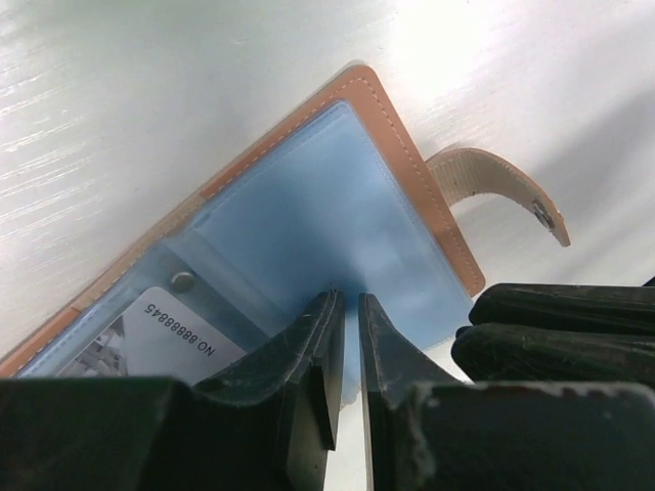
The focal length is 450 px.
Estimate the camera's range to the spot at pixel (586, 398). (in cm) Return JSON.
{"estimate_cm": 3.1}
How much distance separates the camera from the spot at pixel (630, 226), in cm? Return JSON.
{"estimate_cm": 21.8}
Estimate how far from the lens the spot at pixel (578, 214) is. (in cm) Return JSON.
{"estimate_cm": 19.5}
